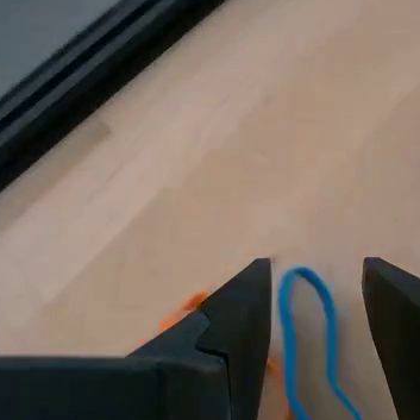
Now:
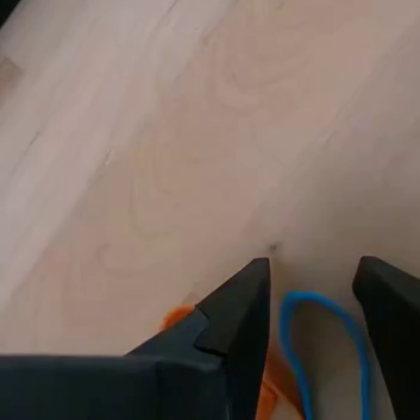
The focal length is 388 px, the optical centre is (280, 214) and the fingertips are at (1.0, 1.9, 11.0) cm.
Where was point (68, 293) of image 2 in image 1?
[115, 280]
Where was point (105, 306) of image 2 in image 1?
[142, 290]
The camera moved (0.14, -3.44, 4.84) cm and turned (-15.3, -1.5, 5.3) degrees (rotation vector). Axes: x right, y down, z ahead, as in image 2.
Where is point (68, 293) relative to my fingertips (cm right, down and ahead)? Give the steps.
Same point in image 1: (115, 280)
Lens distortion: small
Corrected for the turn = (115, 280) rotated by (15.3, 1.5, -5.3) degrees = (131, 190)
Shift in y = 190 - 293 = -103 px
Pixels from centre = 190 - 214 = -24 px
Depth = (focal length × move down - pixels from centre × move ahead) / shift = (388 × (-3.44) - (-24) × 4.84) / (-103) = (-1334.72 - (-116.16)) / (-103) = -1218.56 / (-103) = 11.8 cm
Right of the camera = (x - centre x) × depth / focal length = (68 - 280) × 11.8 / 388 = -6.4 cm
Down from the camera = (y - centre y) × depth / focal length = (293 - 214) × 11.8 / 388 = 2.4 cm
Offset = (right, down, depth) - fingertips = (-6.4, 2.4, 11.8) - (1.0, 1.9, 11.0) = (-7.4, 0.5, 0.8) cm
Is that point where the fingertips would close? no
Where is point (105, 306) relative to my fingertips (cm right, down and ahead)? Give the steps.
Same point in image 1: (142, 290)
Lens distortion: small
Corrected for the turn = (142, 290) rotated by (15.3, 1.5, -5.3) degrees = (159, 197)
Shift in y = 197 - 306 = -109 px
Pixels from centre = 197 - 214 = -17 px
Depth = (focal length × move down - pixels from centre × move ahead) / shift = (388 × (-3.44) - (-17) × 4.84) / (-109) = (-1334.72 - (-82.28)) / (-109) = -1252.44 / (-109) = 11.5 cm
Right of the camera = (x - centre x) × depth / focal length = (105 - 280) × 11.5 / 388 = -5.2 cm
Down from the camera = (y - centre y) × depth / focal length = (306 - 214) × 11.5 / 388 = 2.7 cm
Offset = (right, down, depth) - fingertips = (-5.2, 2.7, 11.5) - (1.0, 1.9, 11.0) = (-6.2, 0.8, 0.5) cm
Is that point where the fingertips would close? no
